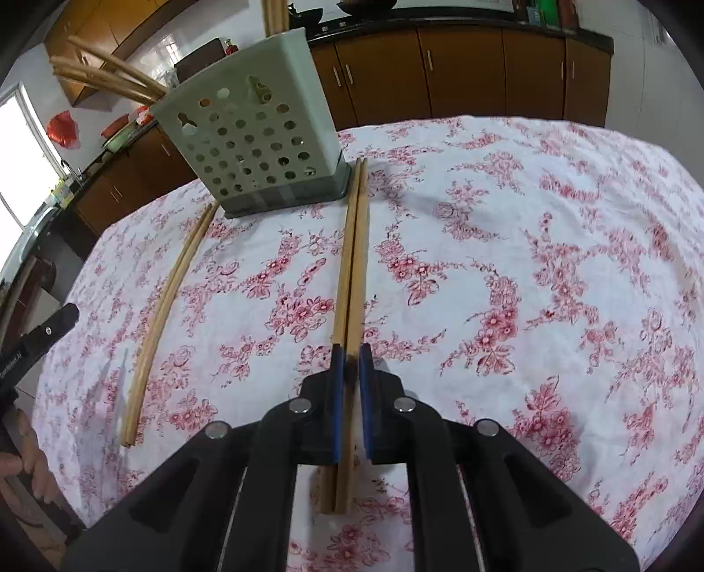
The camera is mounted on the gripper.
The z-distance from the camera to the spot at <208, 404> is 139mm.
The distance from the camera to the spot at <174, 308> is 196mm.
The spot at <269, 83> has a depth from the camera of 133mm.
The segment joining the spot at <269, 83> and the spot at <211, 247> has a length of 155mm.
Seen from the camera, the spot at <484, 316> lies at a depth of 129mm.
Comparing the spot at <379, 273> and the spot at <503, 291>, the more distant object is the spot at <379, 273>.
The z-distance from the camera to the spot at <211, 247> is 227mm.
